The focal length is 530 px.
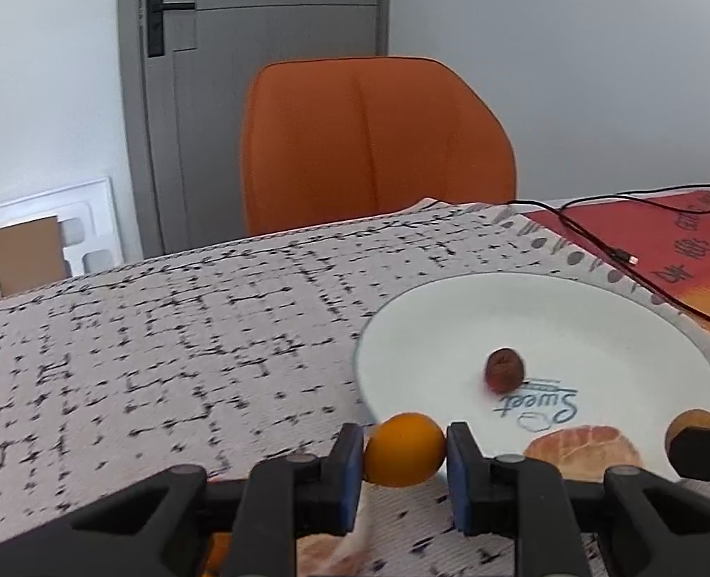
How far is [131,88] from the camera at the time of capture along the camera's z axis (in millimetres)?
1408

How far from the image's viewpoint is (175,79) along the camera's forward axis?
4.778 ft

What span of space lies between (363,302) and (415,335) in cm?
8.7

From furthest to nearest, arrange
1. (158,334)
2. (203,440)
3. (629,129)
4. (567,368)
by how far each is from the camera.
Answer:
(629,129) → (158,334) → (567,368) → (203,440)

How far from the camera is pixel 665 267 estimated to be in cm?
46.5

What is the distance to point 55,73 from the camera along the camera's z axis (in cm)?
129.0

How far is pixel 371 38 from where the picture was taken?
1.66 meters

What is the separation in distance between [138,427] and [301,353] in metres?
0.11

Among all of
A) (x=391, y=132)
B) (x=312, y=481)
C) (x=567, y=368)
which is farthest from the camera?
(x=391, y=132)

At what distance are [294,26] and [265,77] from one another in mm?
984

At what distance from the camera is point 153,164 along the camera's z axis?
1540mm

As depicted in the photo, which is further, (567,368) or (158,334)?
(158,334)

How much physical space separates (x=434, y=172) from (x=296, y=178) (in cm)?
26.2

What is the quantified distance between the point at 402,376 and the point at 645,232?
1.393 ft

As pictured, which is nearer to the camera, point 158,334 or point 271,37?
point 158,334

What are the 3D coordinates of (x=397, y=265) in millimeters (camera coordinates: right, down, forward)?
(35, -19, 441)

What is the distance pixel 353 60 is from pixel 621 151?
562 mm

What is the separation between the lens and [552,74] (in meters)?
1.06

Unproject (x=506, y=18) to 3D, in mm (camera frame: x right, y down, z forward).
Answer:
(359, -677, 1146)

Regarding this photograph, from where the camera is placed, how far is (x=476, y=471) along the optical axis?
10.5 centimetres

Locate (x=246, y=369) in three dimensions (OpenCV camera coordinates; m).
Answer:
(-0.068, 0.049, 0.320)

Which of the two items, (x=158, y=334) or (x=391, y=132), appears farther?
(x=391, y=132)

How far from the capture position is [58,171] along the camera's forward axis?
1.42 m
